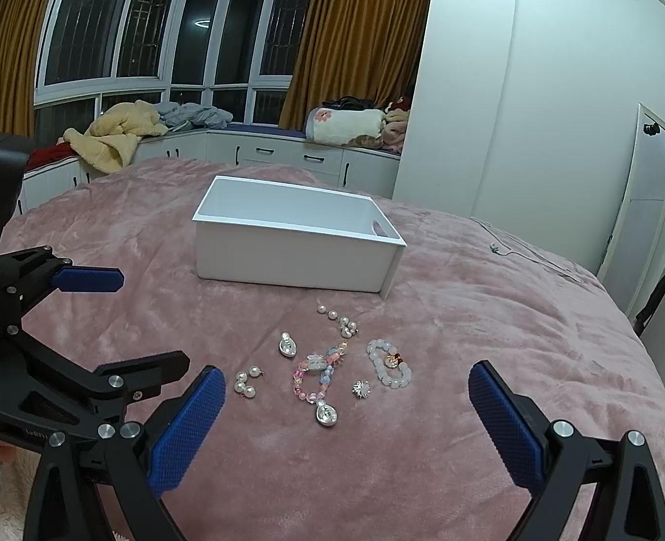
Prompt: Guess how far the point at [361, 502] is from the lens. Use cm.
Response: 19.5 cm.

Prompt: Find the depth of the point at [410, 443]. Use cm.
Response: 24.8 cm.

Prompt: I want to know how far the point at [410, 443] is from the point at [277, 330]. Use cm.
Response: 20.3 cm.

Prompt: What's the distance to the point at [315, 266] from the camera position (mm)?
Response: 420 mm.

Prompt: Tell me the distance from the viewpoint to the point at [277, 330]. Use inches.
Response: 14.2 in.

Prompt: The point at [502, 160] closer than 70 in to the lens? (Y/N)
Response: Y.

